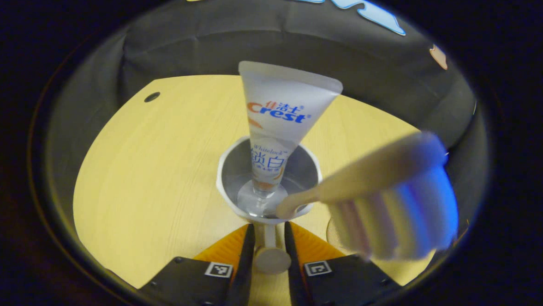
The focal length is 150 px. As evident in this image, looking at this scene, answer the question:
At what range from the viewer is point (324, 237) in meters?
0.177

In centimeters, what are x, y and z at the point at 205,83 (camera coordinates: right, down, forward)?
(-20.9, -25.7, 39.3)

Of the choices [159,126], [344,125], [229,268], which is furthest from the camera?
[344,125]

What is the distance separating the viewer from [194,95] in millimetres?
344

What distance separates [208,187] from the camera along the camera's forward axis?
0.673ft

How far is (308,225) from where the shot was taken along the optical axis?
187 mm

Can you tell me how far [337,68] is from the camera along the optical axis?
37.3 centimetres

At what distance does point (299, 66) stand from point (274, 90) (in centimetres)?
45.7

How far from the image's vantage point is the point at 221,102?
32.9 cm

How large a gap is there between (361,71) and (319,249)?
1.781 feet

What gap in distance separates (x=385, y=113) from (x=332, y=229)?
1.711 ft

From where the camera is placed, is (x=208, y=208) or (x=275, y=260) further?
(x=208, y=208)

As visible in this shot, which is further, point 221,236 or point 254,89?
point 221,236

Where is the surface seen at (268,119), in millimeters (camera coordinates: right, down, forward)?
(-2, -21, 81)

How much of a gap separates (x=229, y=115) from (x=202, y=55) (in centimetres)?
39.2

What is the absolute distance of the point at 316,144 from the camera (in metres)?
0.281

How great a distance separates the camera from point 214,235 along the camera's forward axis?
0.163 m

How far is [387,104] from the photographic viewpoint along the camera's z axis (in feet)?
1.359

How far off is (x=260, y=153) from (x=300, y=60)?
1.490 ft

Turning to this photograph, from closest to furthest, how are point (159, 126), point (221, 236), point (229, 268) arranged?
point (229, 268) → point (221, 236) → point (159, 126)

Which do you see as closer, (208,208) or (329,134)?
(208,208)

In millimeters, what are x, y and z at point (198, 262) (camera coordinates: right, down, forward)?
(-44, 75, 57)

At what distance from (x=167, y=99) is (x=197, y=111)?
0.521 feet
